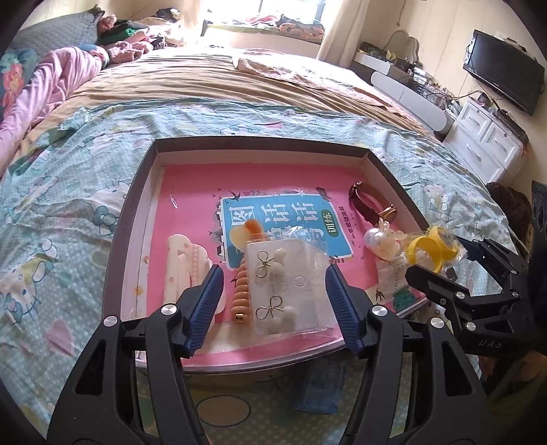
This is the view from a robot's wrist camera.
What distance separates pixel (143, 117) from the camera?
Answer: around 31.0 cm
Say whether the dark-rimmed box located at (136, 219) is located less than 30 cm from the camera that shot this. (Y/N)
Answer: Y
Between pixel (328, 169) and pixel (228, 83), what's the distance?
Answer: around 43.2 cm
